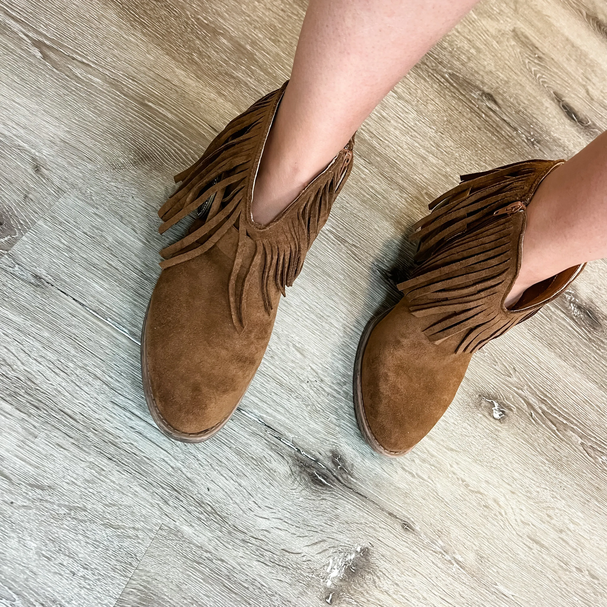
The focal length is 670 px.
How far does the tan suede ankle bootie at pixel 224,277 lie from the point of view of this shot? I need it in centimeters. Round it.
45cm

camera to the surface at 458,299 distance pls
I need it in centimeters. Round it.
47cm

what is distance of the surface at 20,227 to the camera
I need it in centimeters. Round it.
48cm

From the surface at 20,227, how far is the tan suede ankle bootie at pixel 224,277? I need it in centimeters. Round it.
15cm

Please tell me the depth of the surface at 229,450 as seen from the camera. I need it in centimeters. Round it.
49cm

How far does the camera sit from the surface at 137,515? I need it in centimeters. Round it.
47cm

